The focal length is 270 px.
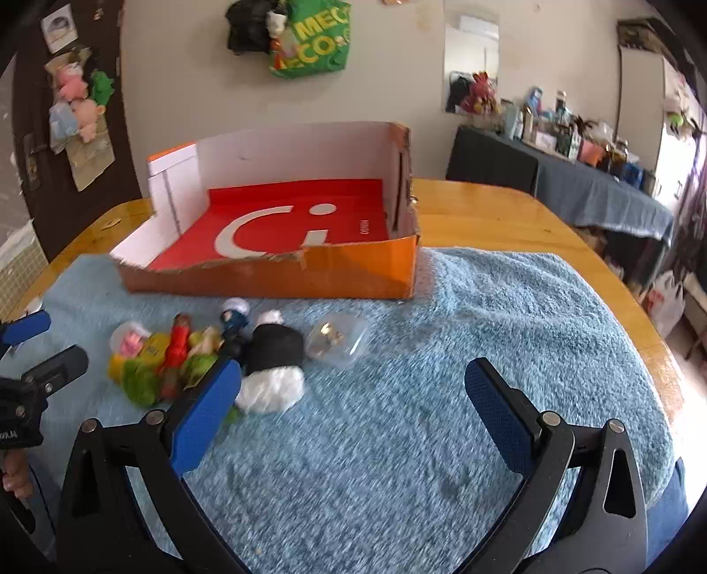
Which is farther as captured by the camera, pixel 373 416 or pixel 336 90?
pixel 336 90

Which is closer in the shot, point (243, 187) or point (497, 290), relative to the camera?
point (497, 290)

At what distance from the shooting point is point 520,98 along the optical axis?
0.968 m

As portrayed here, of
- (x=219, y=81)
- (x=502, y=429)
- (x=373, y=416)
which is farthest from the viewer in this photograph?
(x=219, y=81)

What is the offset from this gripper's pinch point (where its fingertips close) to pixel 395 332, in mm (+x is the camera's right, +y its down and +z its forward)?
(28, -2, 50)

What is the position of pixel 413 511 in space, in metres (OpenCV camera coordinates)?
(0.029, 0.106, 0.090)

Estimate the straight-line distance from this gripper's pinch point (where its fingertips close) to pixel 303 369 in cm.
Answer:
4.4

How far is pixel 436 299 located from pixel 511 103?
1.278 m

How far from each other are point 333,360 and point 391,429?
5.6cm

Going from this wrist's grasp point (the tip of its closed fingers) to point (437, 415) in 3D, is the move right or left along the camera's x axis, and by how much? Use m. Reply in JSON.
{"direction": "right", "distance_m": 0.046}

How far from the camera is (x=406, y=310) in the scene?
19.4cm

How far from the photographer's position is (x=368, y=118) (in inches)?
44.13

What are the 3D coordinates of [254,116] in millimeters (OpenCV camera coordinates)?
(-470, -804, 1091)

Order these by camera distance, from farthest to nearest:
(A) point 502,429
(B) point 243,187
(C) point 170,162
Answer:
1. (B) point 243,187
2. (C) point 170,162
3. (A) point 502,429

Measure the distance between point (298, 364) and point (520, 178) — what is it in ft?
2.801

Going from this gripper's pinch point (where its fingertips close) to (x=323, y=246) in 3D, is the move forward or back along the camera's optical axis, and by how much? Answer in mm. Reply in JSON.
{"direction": "forward", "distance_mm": 29}

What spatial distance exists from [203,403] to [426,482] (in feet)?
0.346

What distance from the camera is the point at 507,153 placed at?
0.733 meters

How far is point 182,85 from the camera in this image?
926 millimetres

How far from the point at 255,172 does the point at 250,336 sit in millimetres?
268

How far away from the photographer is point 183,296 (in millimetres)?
206

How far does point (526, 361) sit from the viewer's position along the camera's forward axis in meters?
0.150

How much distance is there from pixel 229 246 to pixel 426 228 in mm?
224

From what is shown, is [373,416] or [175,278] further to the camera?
[175,278]

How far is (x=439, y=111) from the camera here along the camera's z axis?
42.74 inches

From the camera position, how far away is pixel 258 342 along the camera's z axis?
15.1cm

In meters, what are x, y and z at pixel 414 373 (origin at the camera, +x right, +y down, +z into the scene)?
(0.038, 0.054, 0.153)
